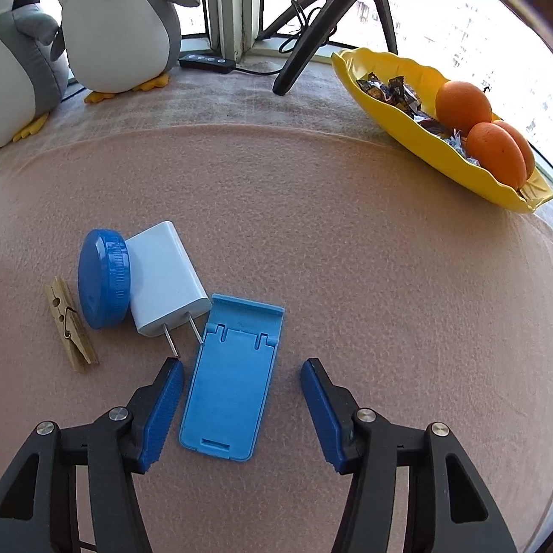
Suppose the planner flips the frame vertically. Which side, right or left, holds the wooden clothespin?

Left.

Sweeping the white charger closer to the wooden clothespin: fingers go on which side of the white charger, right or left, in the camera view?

Right.

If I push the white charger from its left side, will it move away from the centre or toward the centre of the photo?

Toward the centre.

